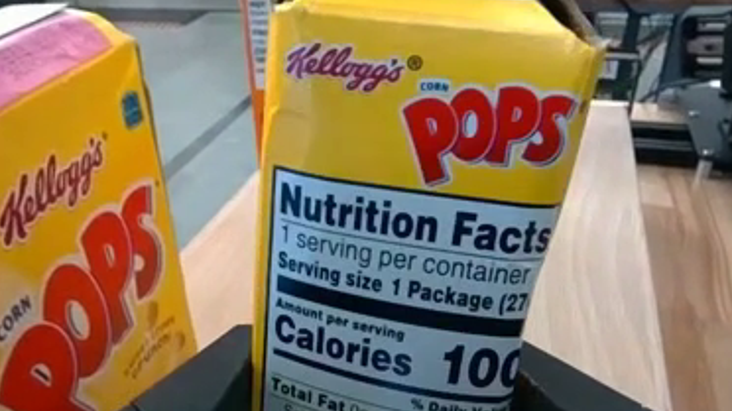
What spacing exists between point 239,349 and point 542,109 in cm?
5.3

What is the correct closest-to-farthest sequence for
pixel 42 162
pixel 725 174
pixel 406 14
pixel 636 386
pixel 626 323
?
pixel 406 14 → pixel 42 162 → pixel 636 386 → pixel 626 323 → pixel 725 174

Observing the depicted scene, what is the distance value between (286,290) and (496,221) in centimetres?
2.7

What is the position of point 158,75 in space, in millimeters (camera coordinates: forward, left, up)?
(3821, 1260, 784)

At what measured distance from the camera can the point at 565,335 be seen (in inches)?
9.05

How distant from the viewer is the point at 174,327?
15.9cm

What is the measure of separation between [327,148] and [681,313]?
46.7cm

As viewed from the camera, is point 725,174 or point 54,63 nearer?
point 54,63

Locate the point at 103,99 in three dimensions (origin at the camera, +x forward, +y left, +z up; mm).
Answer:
(126, 53, 21)

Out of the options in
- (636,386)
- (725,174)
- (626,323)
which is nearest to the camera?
(636,386)

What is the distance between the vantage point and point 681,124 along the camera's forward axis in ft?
2.381

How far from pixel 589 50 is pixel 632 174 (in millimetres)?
294

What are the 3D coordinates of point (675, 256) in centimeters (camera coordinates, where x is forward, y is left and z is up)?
(53.7, -25.1, -4.3)

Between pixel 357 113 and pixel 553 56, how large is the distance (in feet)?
0.071

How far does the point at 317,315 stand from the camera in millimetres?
80

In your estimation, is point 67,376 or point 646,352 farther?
point 646,352

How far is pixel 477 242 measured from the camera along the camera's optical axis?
0.075 meters

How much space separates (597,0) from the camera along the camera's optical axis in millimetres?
1583

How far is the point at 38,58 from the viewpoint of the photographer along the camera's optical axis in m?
0.111

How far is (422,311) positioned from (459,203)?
0.046 ft

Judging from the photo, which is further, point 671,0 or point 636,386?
point 671,0

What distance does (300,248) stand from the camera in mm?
79

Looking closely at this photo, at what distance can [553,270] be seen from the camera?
26.5 cm
